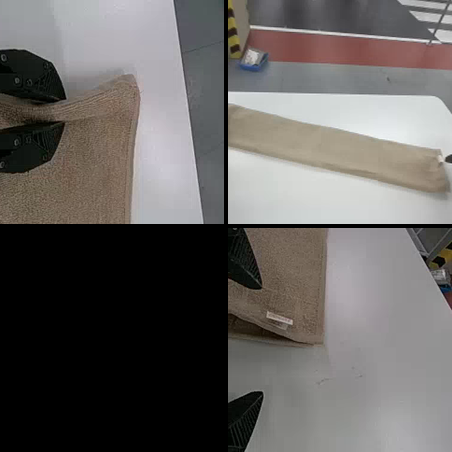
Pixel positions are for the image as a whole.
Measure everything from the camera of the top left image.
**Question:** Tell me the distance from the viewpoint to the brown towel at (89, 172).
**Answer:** I'd estimate 21.9 centimeters.

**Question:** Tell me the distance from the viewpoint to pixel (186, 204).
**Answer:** I'd estimate 32.7 centimeters.

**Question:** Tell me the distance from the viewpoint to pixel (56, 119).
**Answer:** I'd estimate 18.8 centimeters.

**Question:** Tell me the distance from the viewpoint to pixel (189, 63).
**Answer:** I'd estimate 132.6 centimeters.

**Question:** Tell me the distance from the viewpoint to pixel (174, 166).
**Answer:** I'd estimate 29.9 centimeters.

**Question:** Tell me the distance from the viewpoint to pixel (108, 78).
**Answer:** I'd estimate 22.8 centimeters.

